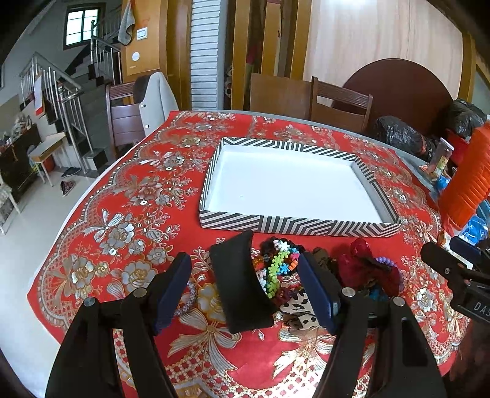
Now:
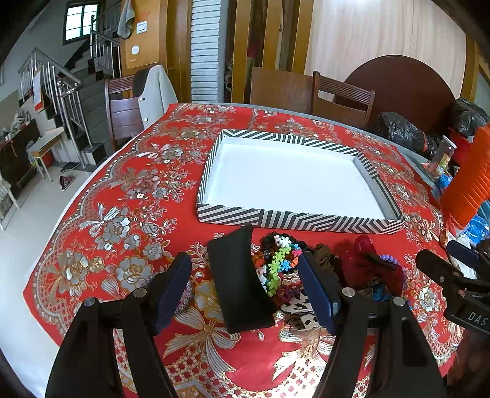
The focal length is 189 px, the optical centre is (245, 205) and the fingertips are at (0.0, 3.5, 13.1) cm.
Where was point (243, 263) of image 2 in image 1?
[243, 267]
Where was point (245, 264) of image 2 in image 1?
[245, 267]
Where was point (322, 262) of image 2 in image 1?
[320, 264]
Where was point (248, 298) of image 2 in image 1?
[248, 300]
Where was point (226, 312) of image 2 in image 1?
[228, 313]
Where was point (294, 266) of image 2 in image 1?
[292, 269]
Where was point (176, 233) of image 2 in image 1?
[179, 239]
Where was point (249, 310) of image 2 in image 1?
[249, 311]
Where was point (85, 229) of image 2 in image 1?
[90, 235]
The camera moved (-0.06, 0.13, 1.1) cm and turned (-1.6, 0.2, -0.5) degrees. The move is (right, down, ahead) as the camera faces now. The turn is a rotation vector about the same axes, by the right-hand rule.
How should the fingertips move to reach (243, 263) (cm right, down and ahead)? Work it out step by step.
In image 1: (243, 267)
Lens distortion: small
Without the rotation = (243, 267) rotated by (1.6, -0.2, 0.5) degrees = (242, 261)
Shift in y = 261 − 263 = -2 px, too small to triangulate
Depth by eye ≈ 17.2 cm
Right of the camera ≈ -0.2 cm
Down from the camera ≈ 5.5 cm
Offset = (right, down, depth) − fingertips = (-0.2, 5.5, 17.2) − (0.0, 3.5, 13.1) = (-0.2, 2.0, 4.1) cm
Between the fingers? no
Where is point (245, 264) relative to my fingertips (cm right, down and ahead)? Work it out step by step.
In image 1: (245, 267)
Lens distortion: small
Without the rotation = (245, 267) rotated by (1.6, -0.2, 0.5) degrees = (244, 261)
Shift in y = 261 − 264 = -3 px, too small to triangulate
Depth by eye ≈ 17.2 cm
Right of the camera = (x − centre x) × depth ÷ focal length = (245 − 245) × 17.2 ÷ 189 = 0.0 cm
Down from the camera = (y − centre y) × depth ÷ focal length = (264 − 205) × 17.2 ÷ 189 = 5.4 cm
Offset = (right, down, depth) − fingertips = (0.0, 5.4, 17.2) − (0.0, 3.5, 13.1) = (0.0, 1.9, 4.1) cm
Between the fingers? no
